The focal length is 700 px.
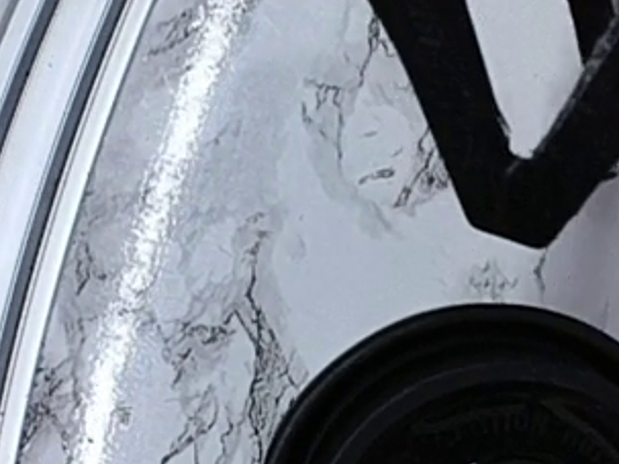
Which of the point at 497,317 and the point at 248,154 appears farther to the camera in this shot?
the point at 248,154

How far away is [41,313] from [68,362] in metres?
0.020

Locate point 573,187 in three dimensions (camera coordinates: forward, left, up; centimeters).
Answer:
(9.9, -3.9, 0.7)

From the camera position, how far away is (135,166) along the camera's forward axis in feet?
0.810

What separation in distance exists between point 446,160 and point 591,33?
0.083 meters

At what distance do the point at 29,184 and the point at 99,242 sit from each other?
0.122 feet

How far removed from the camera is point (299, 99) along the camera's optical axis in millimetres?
248

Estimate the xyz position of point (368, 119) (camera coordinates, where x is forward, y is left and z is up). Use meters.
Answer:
(0.245, -0.021, 0.040)

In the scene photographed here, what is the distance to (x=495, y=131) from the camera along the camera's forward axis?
0.103 meters

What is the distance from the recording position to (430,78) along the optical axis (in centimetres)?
9.8

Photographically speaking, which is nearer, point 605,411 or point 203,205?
point 605,411

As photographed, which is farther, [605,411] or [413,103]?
[413,103]

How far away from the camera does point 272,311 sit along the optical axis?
237 mm

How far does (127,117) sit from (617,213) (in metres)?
0.181

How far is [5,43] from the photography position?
0.259 meters

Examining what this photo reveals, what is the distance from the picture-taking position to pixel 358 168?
24.3cm

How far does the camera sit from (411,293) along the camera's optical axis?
9.28 inches

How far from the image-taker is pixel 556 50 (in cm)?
24.8

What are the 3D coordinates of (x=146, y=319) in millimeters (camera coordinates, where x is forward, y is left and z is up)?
(238, 57, -30)

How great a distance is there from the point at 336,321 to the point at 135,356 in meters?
0.070

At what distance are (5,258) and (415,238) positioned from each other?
15.0 centimetres
